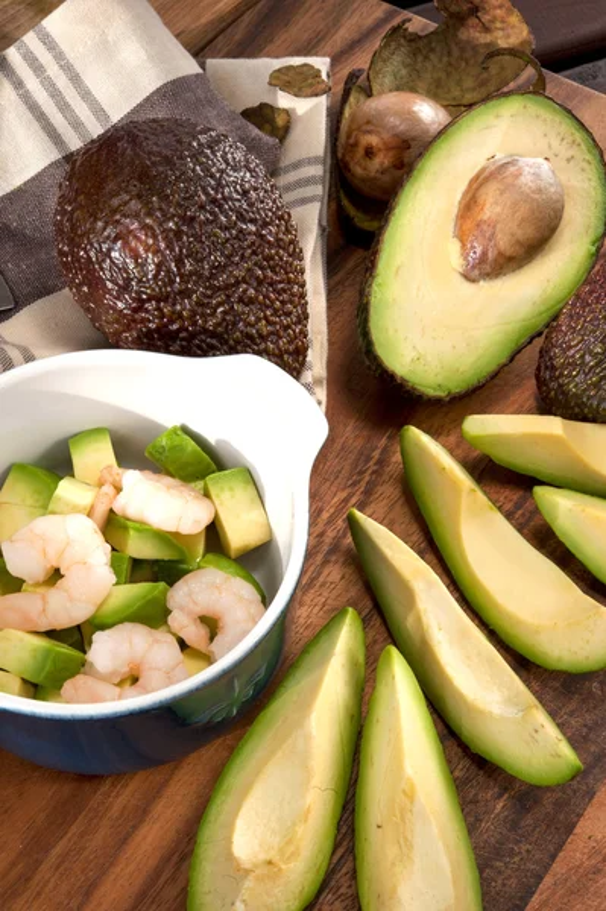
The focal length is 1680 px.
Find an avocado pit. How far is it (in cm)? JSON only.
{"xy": [506, 216], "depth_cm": 57.1}
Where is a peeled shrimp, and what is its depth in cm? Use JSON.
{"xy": [125, 664], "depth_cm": 48.1}
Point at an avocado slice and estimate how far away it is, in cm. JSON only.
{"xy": [460, 662], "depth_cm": 52.0}
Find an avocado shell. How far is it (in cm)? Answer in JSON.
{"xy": [183, 246], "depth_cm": 53.8}
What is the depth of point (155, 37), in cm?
64.3
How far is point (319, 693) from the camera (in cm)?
49.7
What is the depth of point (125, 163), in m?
0.546
